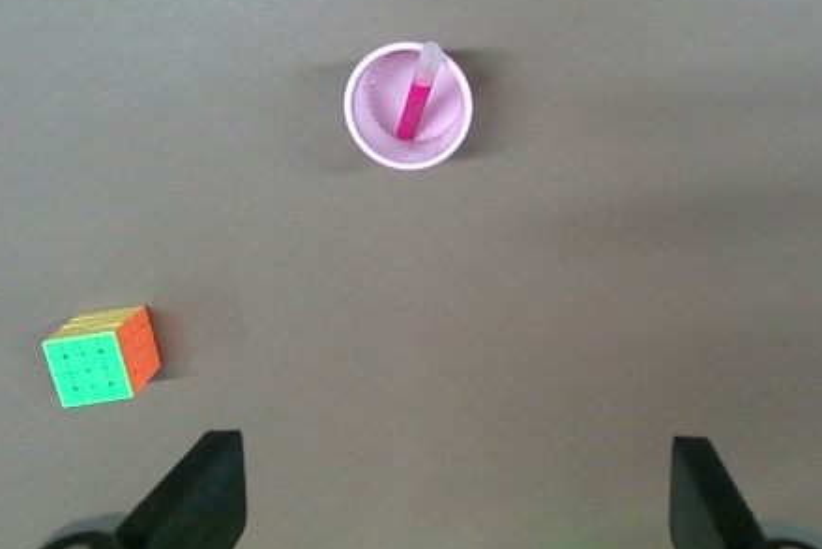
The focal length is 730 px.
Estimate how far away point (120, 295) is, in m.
0.633
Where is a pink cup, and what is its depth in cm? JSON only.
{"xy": [375, 94], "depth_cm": 60.5}
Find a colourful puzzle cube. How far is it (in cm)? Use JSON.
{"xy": [105, 356], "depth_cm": 58.2}
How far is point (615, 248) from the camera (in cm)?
64.5
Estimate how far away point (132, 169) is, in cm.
60.9
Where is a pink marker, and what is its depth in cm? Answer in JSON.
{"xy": [433, 55], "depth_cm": 52.6}
